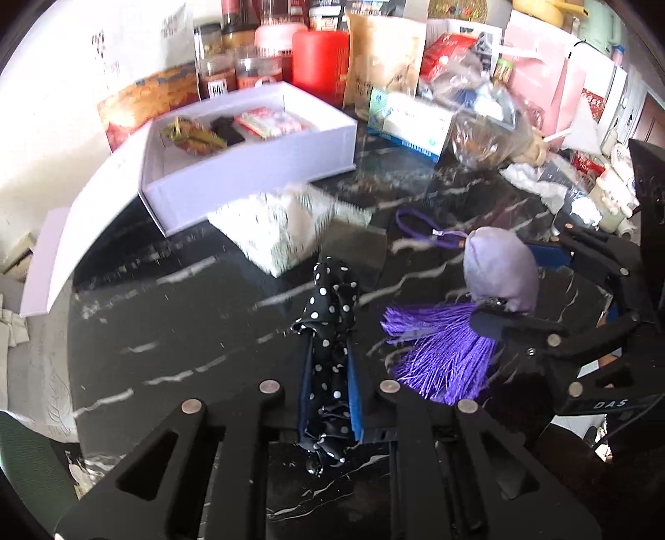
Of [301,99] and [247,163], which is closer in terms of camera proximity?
[247,163]

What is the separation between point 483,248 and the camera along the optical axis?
0.340 ft

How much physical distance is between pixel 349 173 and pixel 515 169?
0.309m

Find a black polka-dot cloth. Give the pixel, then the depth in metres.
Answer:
(331,353), 0.103 metres

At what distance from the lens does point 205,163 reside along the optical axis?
0.622ft

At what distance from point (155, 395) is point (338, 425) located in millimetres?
139

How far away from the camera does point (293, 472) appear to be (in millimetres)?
118

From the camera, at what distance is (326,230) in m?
0.184

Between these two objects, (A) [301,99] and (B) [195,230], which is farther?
(A) [301,99]

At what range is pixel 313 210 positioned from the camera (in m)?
0.185

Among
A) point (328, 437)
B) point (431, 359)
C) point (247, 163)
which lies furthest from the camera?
point (247, 163)

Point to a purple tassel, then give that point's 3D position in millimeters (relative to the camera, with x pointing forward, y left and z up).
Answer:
[444, 353], at (157, -81, -60)

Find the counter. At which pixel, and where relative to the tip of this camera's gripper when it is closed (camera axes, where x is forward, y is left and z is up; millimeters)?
[167,332], offset (34, 124, -16)

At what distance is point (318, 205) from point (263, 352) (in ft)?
0.371

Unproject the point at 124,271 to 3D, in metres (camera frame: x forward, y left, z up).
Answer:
(0.193, 0.201, -0.004)

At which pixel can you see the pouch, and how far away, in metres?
[501, 269], 0.098 metres

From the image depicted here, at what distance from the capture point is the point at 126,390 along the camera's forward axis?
133 millimetres

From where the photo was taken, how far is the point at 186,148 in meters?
0.265

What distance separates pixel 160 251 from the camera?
207 mm

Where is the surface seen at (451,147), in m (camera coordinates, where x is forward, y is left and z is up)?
(0.325, -0.186, 0.182)

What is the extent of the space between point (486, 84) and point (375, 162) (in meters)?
0.202
